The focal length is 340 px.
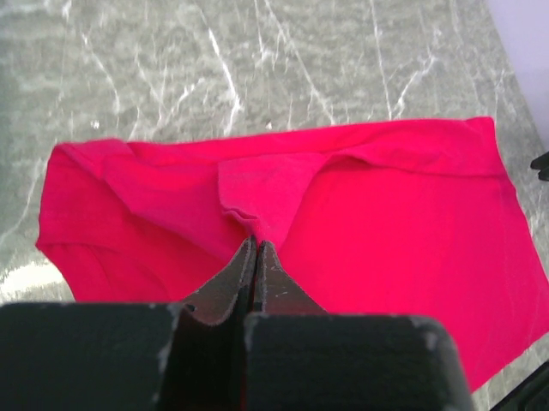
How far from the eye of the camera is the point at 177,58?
0.353m

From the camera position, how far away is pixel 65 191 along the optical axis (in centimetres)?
27.0

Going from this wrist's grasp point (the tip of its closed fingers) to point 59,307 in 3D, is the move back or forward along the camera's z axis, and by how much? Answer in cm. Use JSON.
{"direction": "back", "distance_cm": 11.5}

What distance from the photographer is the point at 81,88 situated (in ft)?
0.996

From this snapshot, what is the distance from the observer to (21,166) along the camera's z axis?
269mm

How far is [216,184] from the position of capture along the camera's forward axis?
1.039 ft

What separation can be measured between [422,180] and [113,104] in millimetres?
396

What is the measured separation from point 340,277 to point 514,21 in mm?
699

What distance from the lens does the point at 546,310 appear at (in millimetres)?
528

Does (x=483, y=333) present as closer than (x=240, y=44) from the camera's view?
No

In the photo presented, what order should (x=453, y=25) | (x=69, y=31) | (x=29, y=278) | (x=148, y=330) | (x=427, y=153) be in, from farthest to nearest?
(x=453, y=25) → (x=427, y=153) → (x=69, y=31) → (x=29, y=278) → (x=148, y=330)

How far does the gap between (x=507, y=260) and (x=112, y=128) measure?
571mm

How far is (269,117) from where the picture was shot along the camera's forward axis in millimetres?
386

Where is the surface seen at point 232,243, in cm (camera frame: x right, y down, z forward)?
(-3.6, 3.2, 29.6)

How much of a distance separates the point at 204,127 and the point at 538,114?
0.696 meters

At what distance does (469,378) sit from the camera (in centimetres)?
42.3

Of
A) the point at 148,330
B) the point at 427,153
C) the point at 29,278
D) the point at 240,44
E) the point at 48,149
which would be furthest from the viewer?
the point at 427,153

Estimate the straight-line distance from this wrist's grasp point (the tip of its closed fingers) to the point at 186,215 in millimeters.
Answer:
162

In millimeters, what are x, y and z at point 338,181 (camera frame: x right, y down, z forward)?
(78, -32, 401)

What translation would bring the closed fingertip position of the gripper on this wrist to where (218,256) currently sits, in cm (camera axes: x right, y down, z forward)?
(-4.3, 2.6, 14.9)

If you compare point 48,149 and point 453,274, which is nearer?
point 48,149

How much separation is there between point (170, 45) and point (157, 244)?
212 mm

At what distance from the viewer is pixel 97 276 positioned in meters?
0.270

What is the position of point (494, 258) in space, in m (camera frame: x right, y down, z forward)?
(0.333, 0.076, 0.501)

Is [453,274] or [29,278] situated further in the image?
[453,274]

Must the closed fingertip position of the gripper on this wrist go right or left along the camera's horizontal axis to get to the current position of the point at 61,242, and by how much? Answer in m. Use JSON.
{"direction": "left", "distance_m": 0.159}
